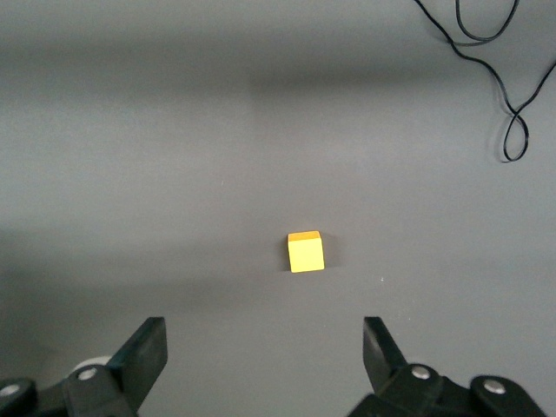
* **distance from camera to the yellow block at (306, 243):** 502 millimeters
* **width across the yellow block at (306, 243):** 49 millimeters
